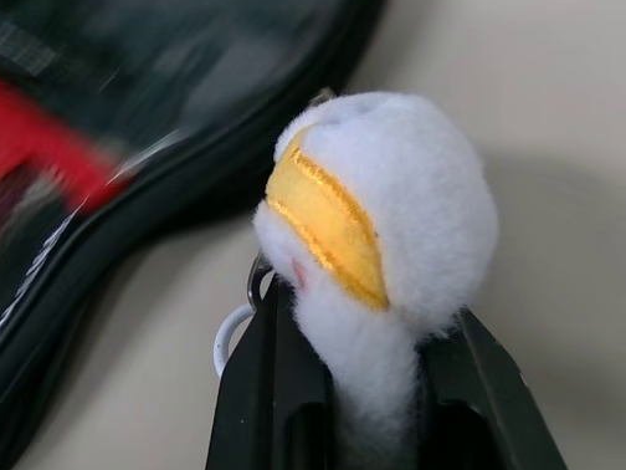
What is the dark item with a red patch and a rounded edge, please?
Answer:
It appears to be a dark case or pouch with black trim.
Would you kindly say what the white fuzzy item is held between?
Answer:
It is held between the two black gripper jaws.
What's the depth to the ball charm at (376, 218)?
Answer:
2.5 in
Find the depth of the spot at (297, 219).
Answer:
2.7 in
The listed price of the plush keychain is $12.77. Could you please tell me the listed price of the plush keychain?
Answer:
The listed price is $12.77.
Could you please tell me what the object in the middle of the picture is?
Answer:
It is a fluffy plush charm or small soft toy.
